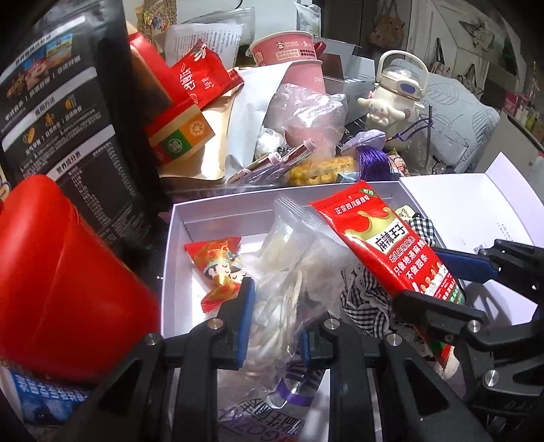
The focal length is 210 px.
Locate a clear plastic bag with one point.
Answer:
(288, 271)

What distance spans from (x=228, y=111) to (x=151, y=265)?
0.604 ft

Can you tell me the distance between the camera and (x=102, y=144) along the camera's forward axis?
102mm

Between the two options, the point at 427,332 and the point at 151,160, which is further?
the point at 151,160

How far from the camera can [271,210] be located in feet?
0.607

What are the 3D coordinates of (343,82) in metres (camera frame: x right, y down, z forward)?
(0.130, -0.264, 0.290)

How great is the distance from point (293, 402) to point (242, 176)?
0.176 meters

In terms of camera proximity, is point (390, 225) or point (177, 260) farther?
point (177, 260)

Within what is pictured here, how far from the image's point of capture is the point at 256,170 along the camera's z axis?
0.178 m

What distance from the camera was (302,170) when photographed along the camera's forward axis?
0.669ft

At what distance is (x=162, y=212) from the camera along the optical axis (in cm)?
18.7

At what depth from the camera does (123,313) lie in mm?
91

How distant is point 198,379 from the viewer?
5.0cm

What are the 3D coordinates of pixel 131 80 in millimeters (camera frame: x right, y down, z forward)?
(-100, -106, 94)

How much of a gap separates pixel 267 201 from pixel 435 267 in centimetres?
14.0

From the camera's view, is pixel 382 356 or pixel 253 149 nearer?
pixel 382 356

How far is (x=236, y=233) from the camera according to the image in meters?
0.200

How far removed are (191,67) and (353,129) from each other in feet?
1.085
